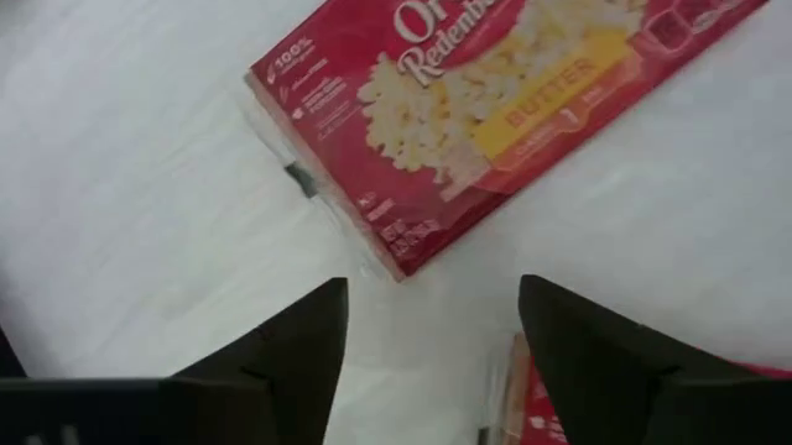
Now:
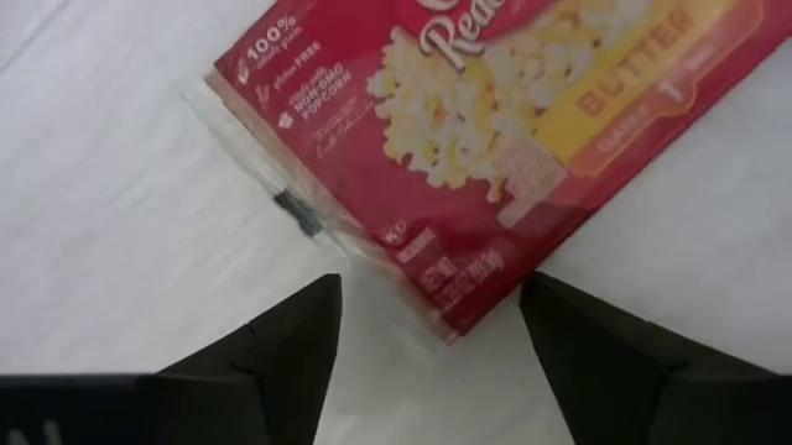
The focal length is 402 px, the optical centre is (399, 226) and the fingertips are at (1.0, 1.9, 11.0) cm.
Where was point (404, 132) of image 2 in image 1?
[380, 128]
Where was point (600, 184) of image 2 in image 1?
[514, 177]
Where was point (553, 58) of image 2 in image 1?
[491, 85]
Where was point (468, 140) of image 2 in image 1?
[425, 138]
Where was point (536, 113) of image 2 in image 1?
[475, 122]
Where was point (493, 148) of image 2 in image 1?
[442, 145]
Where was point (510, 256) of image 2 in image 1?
[444, 222]
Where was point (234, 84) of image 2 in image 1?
[264, 84]
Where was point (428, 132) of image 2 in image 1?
[397, 130]
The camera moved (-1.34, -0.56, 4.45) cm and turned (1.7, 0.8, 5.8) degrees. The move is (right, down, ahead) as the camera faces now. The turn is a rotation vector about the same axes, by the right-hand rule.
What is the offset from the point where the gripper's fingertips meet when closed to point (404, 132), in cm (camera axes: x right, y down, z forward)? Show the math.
In image 1: (380, 128)
Lens distortion: small
With the camera's turn undone = (380, 128) rotated by (-1.7, -0.8, -5.8) degrees = (365, 143)
Disparity in x = 365 - 404 = -39 px
Pixels from centre = 365 - 399 = -34 px
Depth = (focal length * move right - pixels from centre * move ahead) / disparity = (402 * (-1.34) - (-34) * 4.45) / (-39) = (-538.68 - (-151.3)) / (-39) = -387.38 / (-39) = 9.9 cm
Right of the camera = (x - centre x) * depth / focal length = (404 - 399) * 9.9 / 402 = 0.1 cm
Down from the camera = (y - centre y) * depth / focal length = (132 - 226) * 9.9 / 402 = -2.3 cm
Offset = (right, down, depth) - fingertips = (0.1, -2.3, 9.9) - (1.0, 1.9, 11.0) = (-0.9, -4.2, -1.1) cm
Between the fingers? no
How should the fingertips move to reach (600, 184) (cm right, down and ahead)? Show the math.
In image 1: (514, 177)
Lens distortion: small
With the camera's turn undone = (514, 177) rotated by (-1.7, -0.8, -5.8) degrees = (503, 178)
Disparity in x = 503 - 600 = -97 px
Pixels from centre = 503 - 399 = 104 px
Depth = (focal length * move right - pixels from centre * move ahead) / disparity = (402 * (-1.34) - 104 * 4.45) / (-97) = (-538.68 - 462.8) / (-97) = -1001.48 / (-97) = 10.3 cm
Right of the camera = (x - centre x) * depth / focal length = (600 - 399) * 10.3 / 402 = 5.2 cm
Down from the camera = (y - centre y) * depth / focal length = (184 - 226) * 10.3 / 402 = -1.1 cm
Offset = (right, down, depth) - fingertips = (5.2, -1.1, 10.3) - (1.0, 1.9, 11.0) = (4.2, -3.0, -0.7) cm
Between the fingers? no
